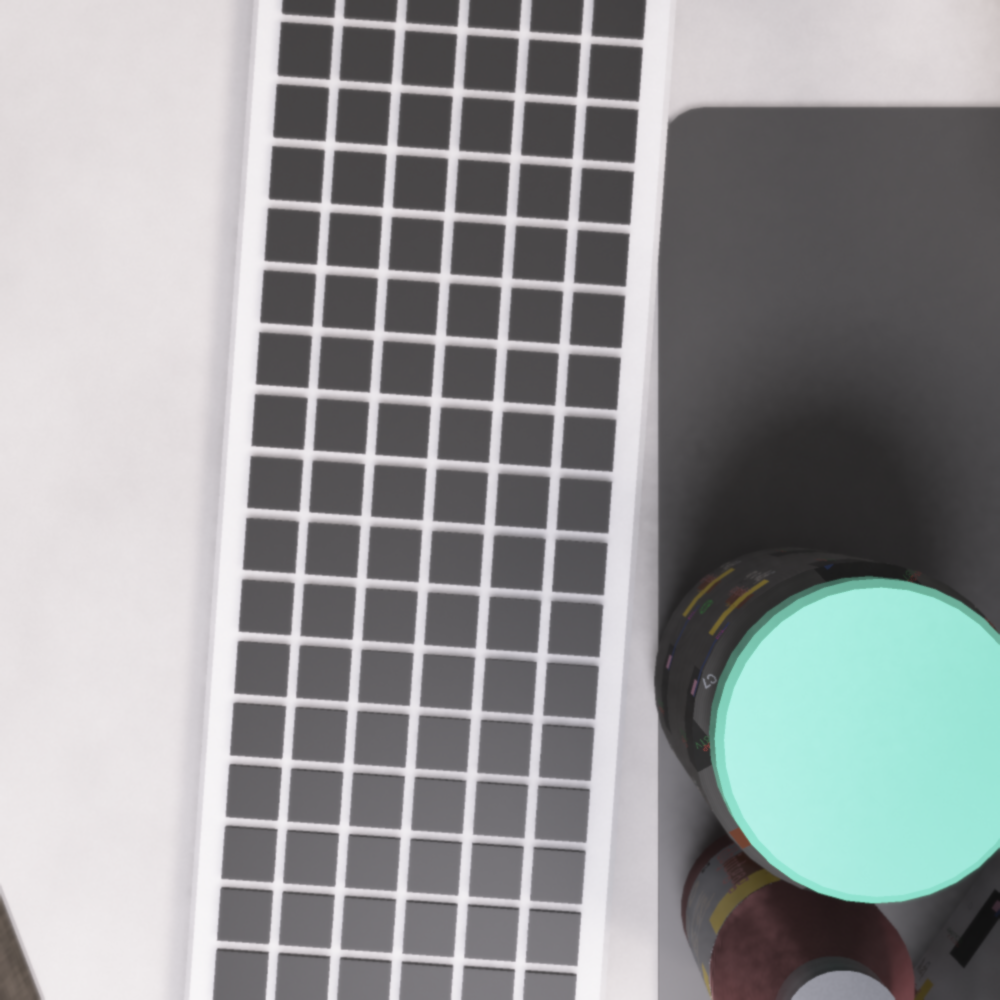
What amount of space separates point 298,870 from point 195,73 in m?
0.251

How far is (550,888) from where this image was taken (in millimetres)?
530

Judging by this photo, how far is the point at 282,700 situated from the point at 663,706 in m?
0.117

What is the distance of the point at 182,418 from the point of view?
54.6 centimetres

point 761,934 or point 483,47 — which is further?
point 483,47

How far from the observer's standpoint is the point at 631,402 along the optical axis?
532 millimetres

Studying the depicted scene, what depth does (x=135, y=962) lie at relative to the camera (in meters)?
0.547

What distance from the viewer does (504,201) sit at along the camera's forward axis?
52.8cm

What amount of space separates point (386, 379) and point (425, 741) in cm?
11.1

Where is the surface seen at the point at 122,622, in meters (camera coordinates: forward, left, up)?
(0.546, 0.119, -0.039)

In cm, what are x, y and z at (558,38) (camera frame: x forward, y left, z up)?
(53.1, -1.8, 14.2)

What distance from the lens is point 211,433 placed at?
54.6 cm

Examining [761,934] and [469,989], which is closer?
[761,934]

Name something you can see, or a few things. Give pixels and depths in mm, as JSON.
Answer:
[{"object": "jar", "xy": [838, 720], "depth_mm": 410}]

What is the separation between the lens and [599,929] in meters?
0.533

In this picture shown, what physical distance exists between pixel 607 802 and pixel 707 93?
22.4 centimetres

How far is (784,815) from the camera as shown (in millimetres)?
411
